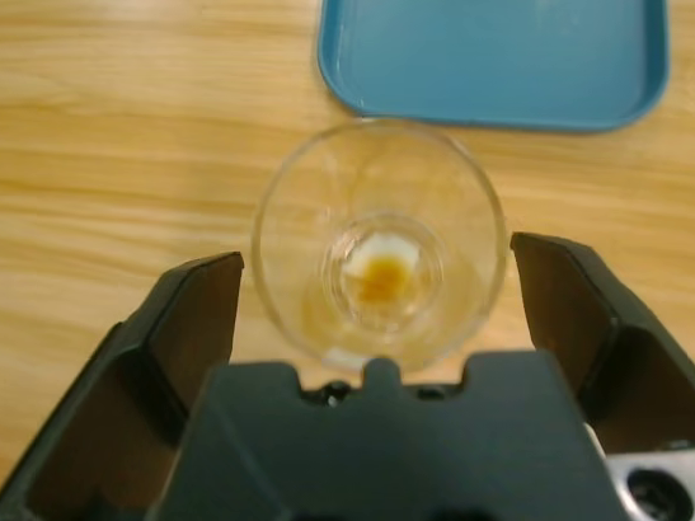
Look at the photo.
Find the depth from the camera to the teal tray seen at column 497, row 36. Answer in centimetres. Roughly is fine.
20 cm
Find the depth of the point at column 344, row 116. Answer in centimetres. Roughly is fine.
20 cm
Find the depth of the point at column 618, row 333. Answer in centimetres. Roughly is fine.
7 cm
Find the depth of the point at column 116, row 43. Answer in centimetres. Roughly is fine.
22 cm
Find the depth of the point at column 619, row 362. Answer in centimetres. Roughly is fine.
7 cm
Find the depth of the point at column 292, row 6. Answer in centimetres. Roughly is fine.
21 cm
